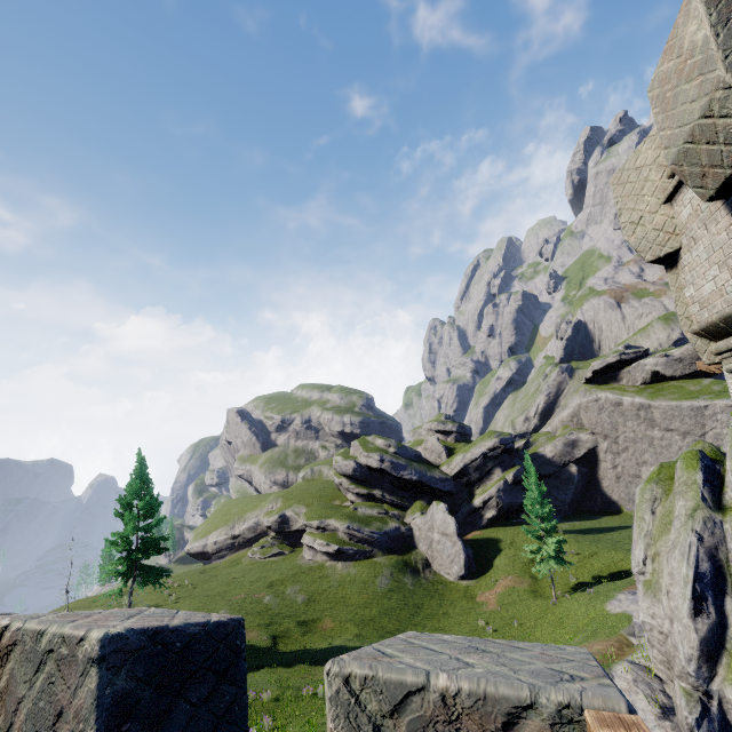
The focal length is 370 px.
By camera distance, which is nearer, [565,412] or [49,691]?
[49,691]

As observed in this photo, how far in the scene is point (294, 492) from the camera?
6225 cm

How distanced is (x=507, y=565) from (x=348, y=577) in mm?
18970

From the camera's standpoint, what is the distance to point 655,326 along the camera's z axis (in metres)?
66.3

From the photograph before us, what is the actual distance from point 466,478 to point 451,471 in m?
2.38

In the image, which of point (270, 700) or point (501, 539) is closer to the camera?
point (270, 700)

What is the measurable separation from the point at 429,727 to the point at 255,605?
146 feet

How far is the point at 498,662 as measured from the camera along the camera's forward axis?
6.45 feet

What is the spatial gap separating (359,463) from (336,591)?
18.5 metres

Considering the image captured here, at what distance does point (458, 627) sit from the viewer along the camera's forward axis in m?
35.3

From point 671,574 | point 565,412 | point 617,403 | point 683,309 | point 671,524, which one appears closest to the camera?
point 683,309

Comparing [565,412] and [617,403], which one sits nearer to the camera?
[617,403]

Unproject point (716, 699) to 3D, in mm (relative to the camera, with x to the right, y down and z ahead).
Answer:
(12631, 12013, 13188)

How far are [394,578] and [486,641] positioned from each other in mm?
46537

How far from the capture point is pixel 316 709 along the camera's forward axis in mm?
19656

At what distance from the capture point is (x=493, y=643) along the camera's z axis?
102 inches

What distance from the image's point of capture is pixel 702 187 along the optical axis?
4410 mm

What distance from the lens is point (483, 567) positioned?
44.9 meters

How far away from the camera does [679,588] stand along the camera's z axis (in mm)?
15133

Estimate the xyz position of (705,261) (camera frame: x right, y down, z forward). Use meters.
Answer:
(4.82, -1.49, 5.20)

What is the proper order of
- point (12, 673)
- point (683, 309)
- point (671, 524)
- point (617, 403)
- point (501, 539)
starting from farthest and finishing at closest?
1. point (617, 403)
2. point (501, 539)
3. point (671, 524)
4. point (683, 309)
5. point (12, 673)

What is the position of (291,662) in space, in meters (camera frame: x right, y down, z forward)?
(-5.60, 22.19, 27.36)

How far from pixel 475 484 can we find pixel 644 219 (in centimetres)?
5496
